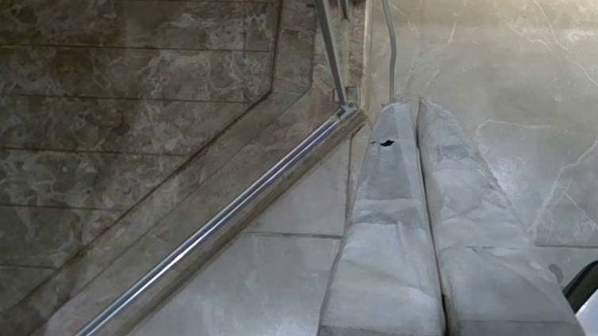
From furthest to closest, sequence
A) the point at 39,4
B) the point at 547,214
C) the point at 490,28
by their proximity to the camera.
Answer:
1. the point at 39,4
2. the point at 490,28
3. the point at 547,214

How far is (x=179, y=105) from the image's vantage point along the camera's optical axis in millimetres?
763

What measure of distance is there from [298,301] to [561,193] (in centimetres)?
38.7

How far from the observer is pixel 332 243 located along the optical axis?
0.711 m

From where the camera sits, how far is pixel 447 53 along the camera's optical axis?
2.436 feet

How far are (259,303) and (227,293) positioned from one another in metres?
0.046

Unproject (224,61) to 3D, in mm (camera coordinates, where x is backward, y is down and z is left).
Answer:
(-775, -157, 107)

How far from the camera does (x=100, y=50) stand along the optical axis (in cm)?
80.1

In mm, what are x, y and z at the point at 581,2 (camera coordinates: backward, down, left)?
(-729, -252, -430)

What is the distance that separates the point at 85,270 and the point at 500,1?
0.702 metres

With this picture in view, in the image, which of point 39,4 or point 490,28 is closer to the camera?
point 490,28

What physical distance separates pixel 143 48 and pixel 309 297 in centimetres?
43.5

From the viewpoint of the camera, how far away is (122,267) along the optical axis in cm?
71.9

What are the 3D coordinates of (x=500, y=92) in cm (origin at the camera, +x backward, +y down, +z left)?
(-72.0, -11.0, -29.2)

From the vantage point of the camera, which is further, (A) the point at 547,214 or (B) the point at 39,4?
(B) the point at 39,4

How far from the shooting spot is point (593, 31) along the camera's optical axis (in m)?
0.717

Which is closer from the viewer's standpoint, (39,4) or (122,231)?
(122,231)

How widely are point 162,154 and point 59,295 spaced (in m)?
0.223

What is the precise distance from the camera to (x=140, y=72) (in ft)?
2.572

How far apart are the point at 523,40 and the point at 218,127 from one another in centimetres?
46.6

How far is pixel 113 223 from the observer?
73.5 centimetres

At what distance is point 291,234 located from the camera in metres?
0.719

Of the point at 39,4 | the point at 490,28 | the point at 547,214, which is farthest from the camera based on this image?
the point at 39,4
